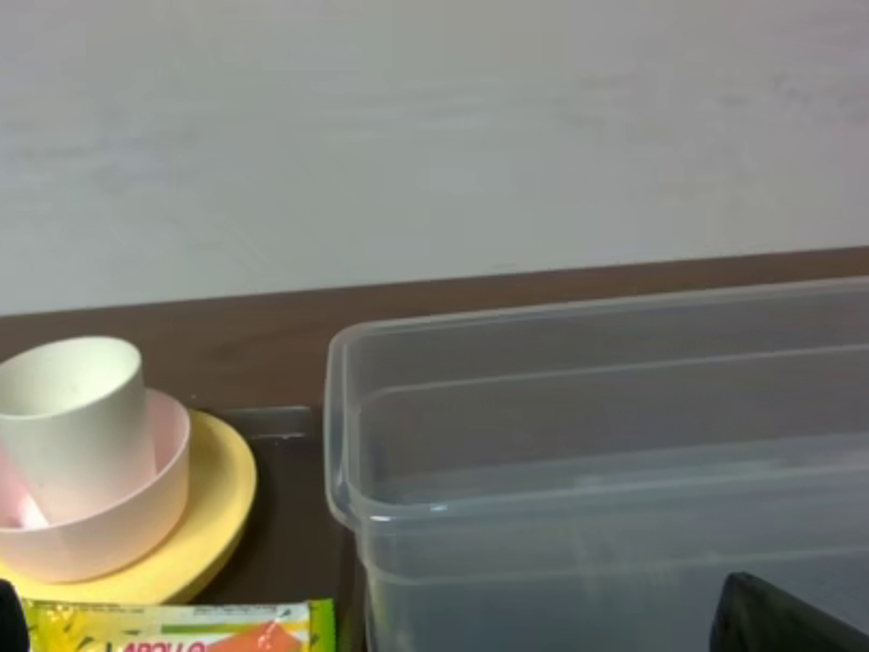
**Question:** In which horizontal direction in the image should the gripper be moved to increase its clearance from the cup @ <95, 420>?
**Answer:** right

**Question:** To line up with the gripper, should the pink bowl @ <87, 547> travel right or left across the picture?
**Answer:** right

